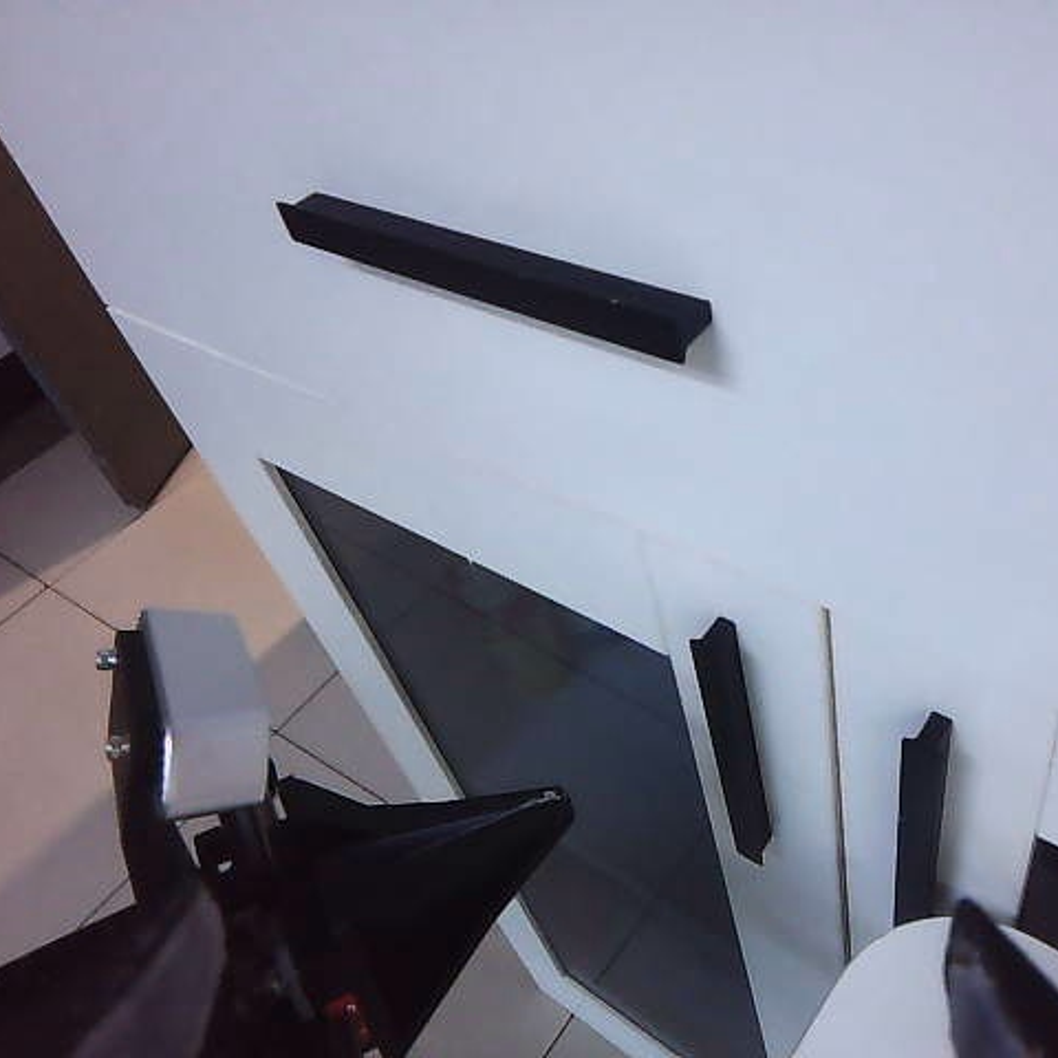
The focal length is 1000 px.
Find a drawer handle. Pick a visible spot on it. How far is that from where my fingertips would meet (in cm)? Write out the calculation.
Where the fingertips would meet: pixel (578, 916), depth: about 9.6 cm
Drawer handle: pixel (642, 318), depth: about 23.8 cm
Forward = object depth - fingertip depth = 23.8 - 9.6 = 14.2 cm
Right of the fingertips: about 0.2 cm
Down from the fingertips: about -8.6 cm
Straight-line distance = sqrt(forward^2 + right^2 + down^2) = sqrt(14.2^2 + 0.2^2 + (-8.6)^2) = 16.6 cm
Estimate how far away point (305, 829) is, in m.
0.278
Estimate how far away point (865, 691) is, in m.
0.310
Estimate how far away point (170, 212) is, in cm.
36.1
